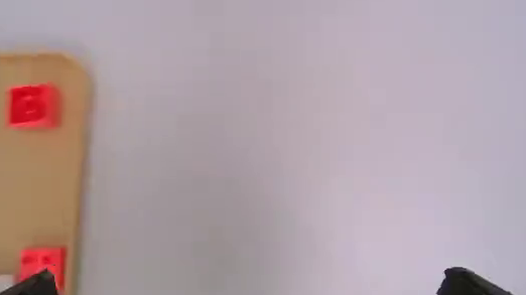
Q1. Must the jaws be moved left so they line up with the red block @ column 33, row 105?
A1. Yes.

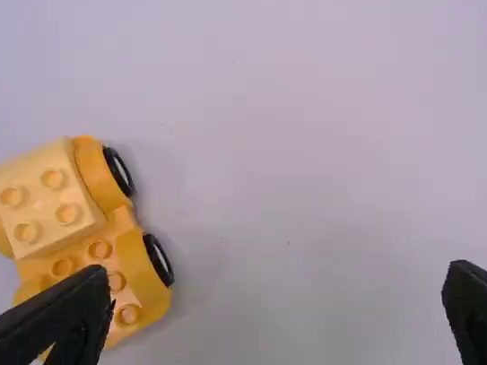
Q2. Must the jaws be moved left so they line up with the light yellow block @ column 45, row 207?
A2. Yes.

